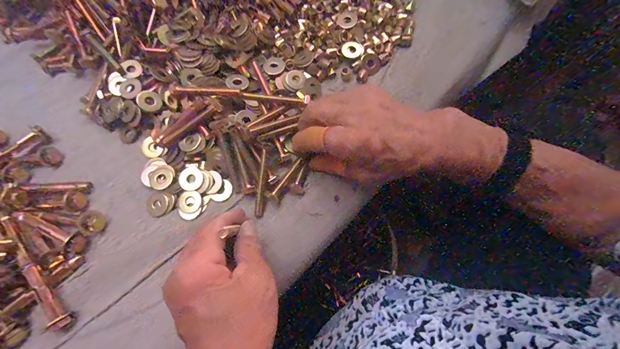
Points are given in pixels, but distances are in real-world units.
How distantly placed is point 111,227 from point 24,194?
0.262ft

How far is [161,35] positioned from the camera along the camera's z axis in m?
0.27

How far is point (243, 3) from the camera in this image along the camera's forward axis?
308mm

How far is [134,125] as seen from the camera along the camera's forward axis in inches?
10.93

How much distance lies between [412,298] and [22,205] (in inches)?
14.63

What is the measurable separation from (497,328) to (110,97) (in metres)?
0.38

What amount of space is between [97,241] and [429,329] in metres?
0.29

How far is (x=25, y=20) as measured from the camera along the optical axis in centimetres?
31.4

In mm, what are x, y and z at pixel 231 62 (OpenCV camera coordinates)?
(-76, -108, 276)

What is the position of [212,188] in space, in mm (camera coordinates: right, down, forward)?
(-89, 13, 261)

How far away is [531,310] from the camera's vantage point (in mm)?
239

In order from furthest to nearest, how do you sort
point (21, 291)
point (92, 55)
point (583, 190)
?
point (92, 55) > point (583, 190) > point (21, 291)

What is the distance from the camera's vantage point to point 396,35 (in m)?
0.30

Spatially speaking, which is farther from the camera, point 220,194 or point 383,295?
point 383,295

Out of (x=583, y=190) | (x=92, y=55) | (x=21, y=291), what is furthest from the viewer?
(x=92, y=55)

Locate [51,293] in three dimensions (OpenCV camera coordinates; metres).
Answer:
(-0.203, 0.093, 0.225)

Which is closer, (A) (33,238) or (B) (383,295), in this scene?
(A) (33,238)

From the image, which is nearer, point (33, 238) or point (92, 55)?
point (33, 238)

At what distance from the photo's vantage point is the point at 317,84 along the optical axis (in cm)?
29.1

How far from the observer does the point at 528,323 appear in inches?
9.01

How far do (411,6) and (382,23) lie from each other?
1.67 inches

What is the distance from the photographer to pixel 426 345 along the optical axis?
225mm
